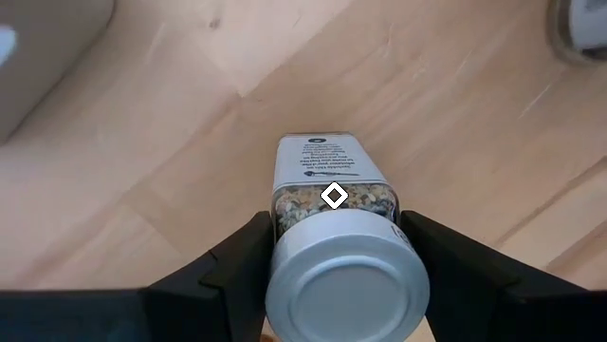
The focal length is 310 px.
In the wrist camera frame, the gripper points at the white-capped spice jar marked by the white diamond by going up.
